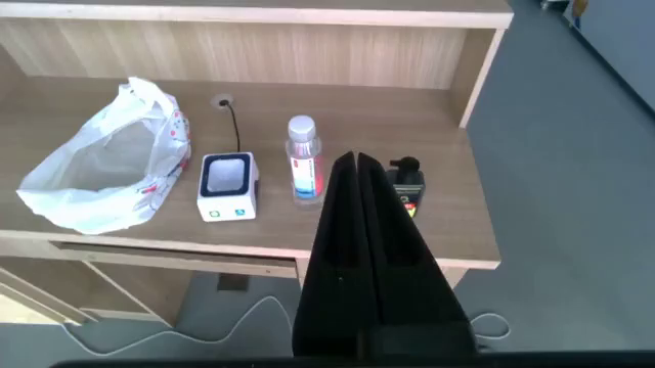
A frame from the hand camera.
The true width of the open white plastic shopping bag is 30.7cm.
Along the camera's viewing axis, the white barcode scanner is 58.9cm out.
The distance from the black pump bottle to the white barcode scanner is 31.6cm.
